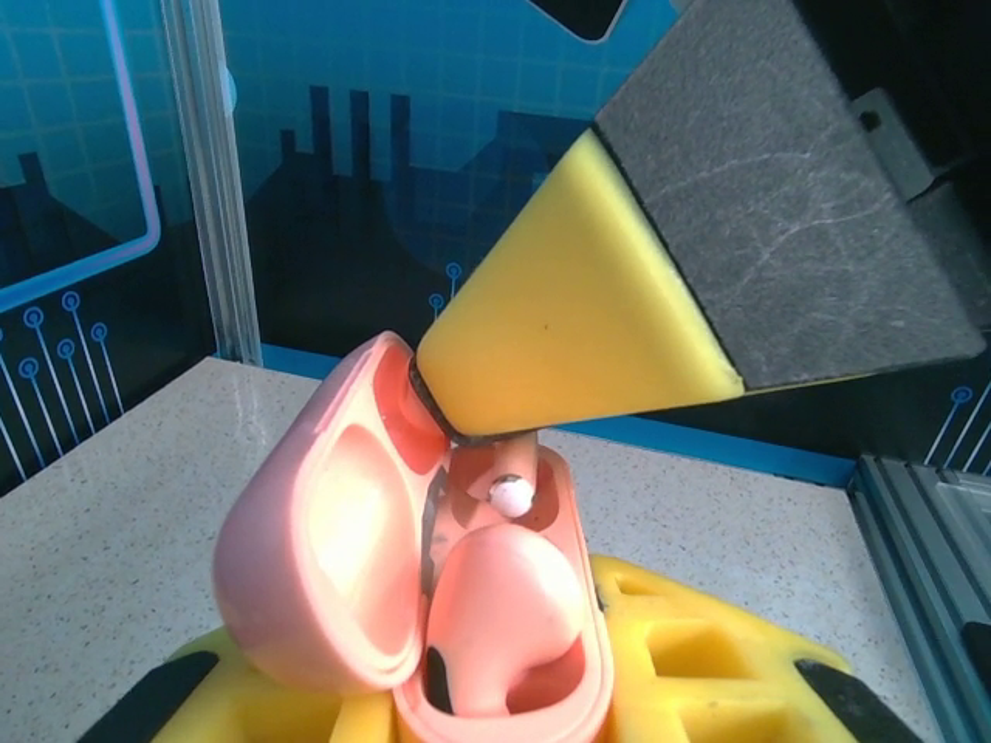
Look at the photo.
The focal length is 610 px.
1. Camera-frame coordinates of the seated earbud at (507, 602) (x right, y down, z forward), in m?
(0.001, 0.021, 0.055)
